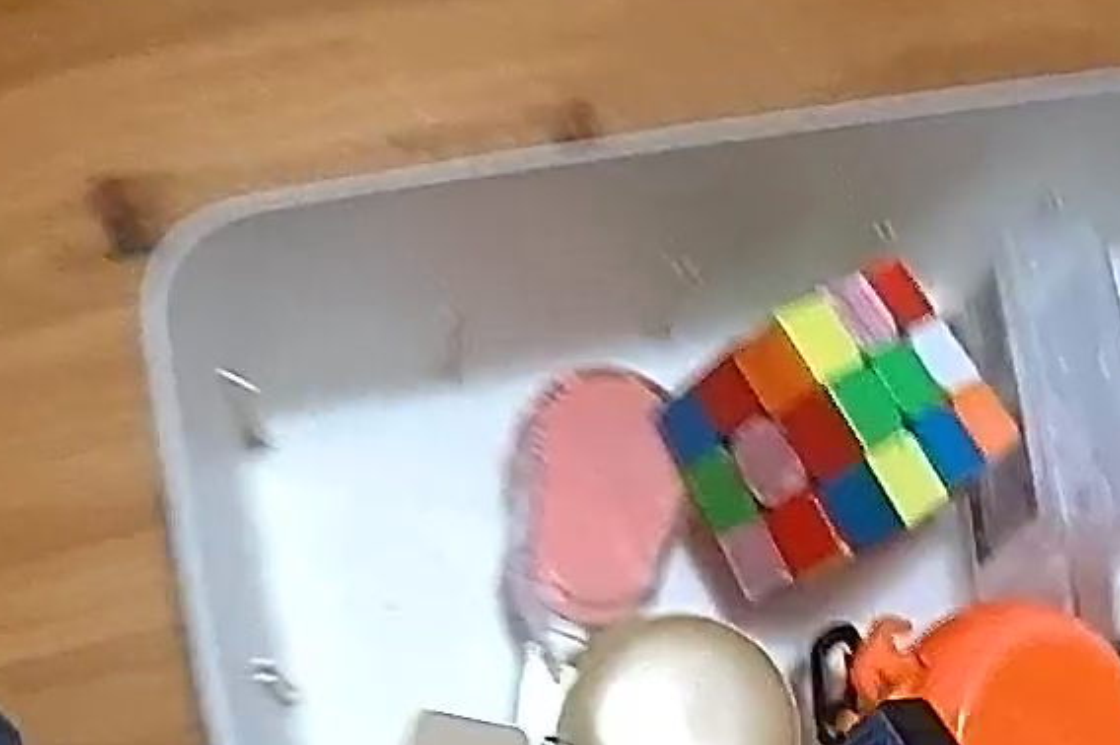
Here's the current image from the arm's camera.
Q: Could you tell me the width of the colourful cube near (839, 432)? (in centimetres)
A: 5.3 cm or so.
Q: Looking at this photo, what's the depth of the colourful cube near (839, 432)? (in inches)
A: Approximately 9.5 in.
